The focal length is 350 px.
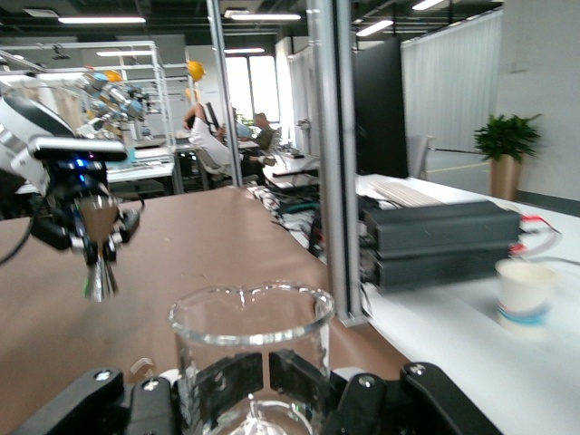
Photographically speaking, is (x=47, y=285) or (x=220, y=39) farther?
(x=220, y=39)

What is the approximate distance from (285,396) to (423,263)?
1.800ft

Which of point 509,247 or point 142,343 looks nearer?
point 142,343

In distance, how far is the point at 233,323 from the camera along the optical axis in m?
0.136

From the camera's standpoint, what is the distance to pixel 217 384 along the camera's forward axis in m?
0.098

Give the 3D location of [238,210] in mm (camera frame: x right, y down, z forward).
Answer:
(-182, -28, 1204)

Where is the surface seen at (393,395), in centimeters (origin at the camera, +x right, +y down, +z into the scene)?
(3.0, 5.3, 10.4)

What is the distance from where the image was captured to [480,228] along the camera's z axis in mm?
591

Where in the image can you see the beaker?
(251, 335)

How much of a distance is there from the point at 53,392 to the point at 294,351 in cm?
47.8

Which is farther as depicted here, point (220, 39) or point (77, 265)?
point (220, 39)

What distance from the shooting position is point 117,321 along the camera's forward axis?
580mm

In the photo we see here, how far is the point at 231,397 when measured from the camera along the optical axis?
98 millimetres

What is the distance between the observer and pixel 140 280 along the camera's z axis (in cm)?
72.8

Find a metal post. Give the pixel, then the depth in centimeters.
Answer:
(335,154), 45.3 centimeters

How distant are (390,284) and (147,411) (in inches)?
21.62

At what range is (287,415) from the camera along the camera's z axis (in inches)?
3.56

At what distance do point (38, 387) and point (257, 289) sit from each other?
1.527 ft

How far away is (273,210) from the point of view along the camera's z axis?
1162 millimetres
